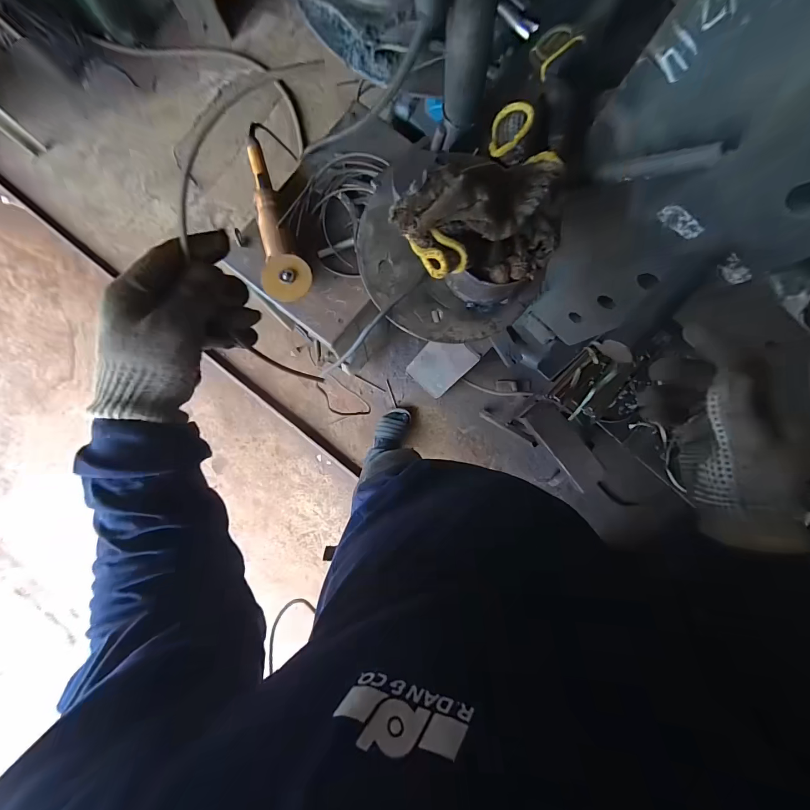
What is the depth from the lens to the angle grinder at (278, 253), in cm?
71.7
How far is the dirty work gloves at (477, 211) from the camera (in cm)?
35.2
